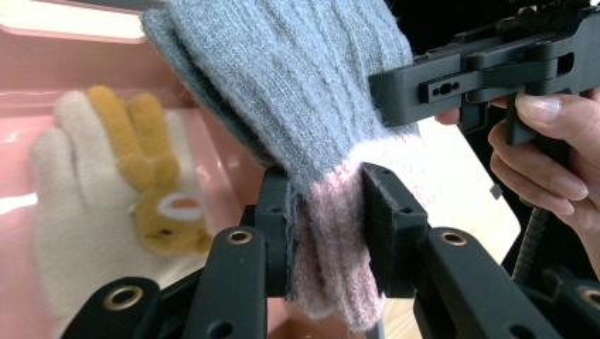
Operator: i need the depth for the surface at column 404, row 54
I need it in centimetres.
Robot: 14 cm
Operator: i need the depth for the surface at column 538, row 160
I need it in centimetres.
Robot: 17 cm
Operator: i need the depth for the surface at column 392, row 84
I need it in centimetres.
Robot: 13 cm
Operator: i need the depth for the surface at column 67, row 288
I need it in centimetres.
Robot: 15 cm
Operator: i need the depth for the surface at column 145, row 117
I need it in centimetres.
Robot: 22 cm
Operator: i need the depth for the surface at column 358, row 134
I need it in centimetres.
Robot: 12 cm
